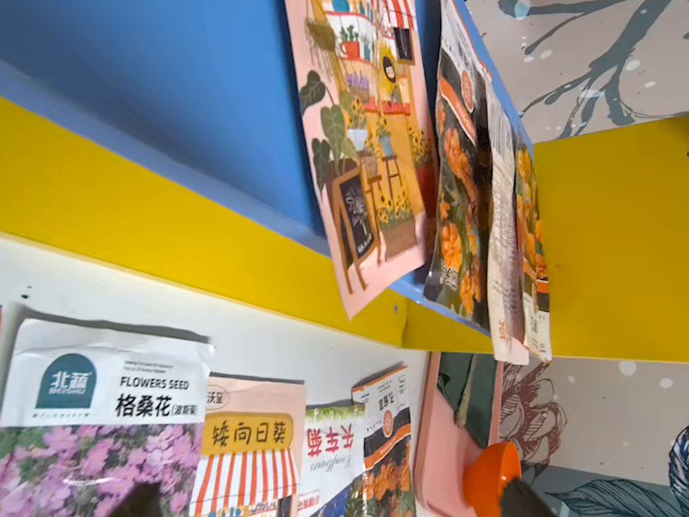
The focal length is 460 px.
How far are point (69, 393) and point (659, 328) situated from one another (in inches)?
16.65

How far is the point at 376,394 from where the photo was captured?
45.6cm

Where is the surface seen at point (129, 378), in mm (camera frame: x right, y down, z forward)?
(-111, 58, 239)

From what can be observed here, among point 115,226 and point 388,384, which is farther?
point 388,384

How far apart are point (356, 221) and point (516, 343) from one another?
22.8 cm

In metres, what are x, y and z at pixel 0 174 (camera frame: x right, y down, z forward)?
(-0.146, -0.034, 0.191)

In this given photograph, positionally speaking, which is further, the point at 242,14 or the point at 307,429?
the point at 307,429

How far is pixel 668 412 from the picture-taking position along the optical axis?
70.7 cm

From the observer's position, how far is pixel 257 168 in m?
0.129

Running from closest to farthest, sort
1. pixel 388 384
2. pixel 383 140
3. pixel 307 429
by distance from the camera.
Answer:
pixel 383 140 < pixel 307 429 < pixel 388 384

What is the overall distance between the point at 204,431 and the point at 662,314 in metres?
0.366

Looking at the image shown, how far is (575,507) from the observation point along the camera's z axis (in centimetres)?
74.1

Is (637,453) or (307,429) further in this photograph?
(637,453)

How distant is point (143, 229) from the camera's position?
0.810ft

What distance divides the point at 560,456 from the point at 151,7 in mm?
846

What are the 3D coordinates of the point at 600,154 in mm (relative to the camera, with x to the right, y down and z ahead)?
(243, -94, 446)

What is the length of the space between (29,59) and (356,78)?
0.103 metres

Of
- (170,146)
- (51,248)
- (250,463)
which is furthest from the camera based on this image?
(250,463)

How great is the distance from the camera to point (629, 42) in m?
0.562

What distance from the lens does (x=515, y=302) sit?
35.9cm

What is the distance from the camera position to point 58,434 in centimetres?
21.0

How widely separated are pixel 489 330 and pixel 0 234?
0.250m

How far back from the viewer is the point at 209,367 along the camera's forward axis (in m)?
0.286
